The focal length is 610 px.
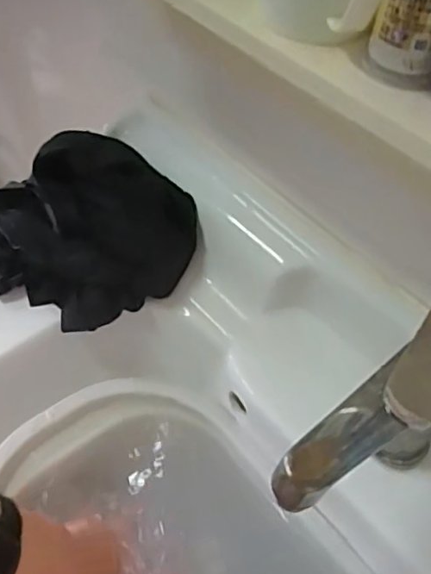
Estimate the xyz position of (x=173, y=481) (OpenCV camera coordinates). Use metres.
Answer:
(-0.037, 0.165, 0.534)

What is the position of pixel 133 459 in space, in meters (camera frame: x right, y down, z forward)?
(-0.072, 0.148, 0.535)

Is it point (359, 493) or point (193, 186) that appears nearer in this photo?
point (359, 493)

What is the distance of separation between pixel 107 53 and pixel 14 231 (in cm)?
72.7

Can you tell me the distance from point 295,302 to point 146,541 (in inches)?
9.18

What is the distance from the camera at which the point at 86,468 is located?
52.2 centimetres

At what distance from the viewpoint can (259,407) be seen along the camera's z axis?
1.795ft

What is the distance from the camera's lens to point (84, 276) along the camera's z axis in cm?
55.1

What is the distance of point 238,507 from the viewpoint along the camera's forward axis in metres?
0.53

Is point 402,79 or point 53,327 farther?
point 53,327

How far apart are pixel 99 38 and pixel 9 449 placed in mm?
883

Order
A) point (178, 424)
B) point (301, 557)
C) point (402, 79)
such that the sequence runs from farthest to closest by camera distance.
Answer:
1. point (178, 424)
2. point (301, 557)
3. point (402, 79)

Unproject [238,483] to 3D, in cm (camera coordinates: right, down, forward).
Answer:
(1.8, 16.5, 53.5)

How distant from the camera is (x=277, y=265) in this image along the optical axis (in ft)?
1.82

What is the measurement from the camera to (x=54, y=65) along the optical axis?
3.886 ft

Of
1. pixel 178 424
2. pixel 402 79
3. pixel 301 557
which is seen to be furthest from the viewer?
pixel 178 424

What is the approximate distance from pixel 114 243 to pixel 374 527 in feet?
1.02

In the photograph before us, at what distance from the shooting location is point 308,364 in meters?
0.54

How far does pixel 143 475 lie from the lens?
53.1 centimetres

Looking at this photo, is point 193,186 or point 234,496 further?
point 193,186

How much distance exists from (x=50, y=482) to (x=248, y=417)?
0.18 m

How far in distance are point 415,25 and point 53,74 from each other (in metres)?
1.06

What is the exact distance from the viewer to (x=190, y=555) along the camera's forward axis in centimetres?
50.6
